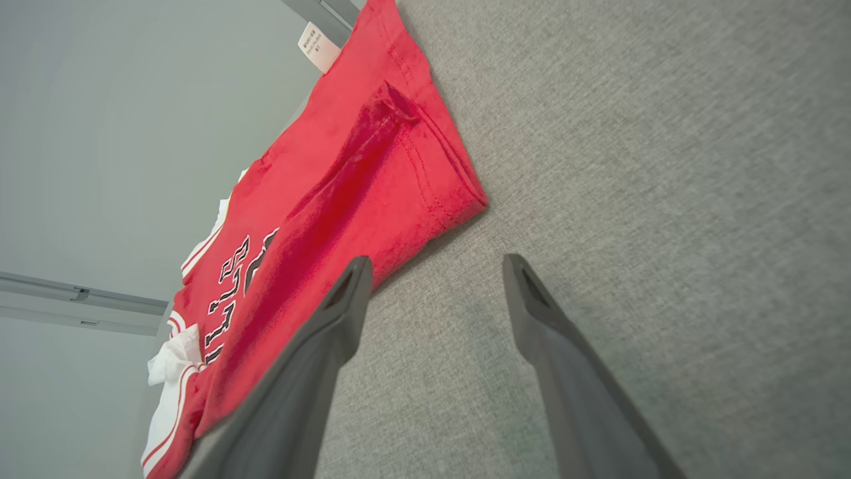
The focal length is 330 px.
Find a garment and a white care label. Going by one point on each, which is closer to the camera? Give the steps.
Garment: at (359, 187), depth: about 17.5 cm
White care label: at (317, 47), depth: about 27.2 cm
Comparison: 17.5 < 27.2
Closer: garment
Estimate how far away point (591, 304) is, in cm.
10.3
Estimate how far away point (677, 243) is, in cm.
9.3
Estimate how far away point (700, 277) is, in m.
0.09
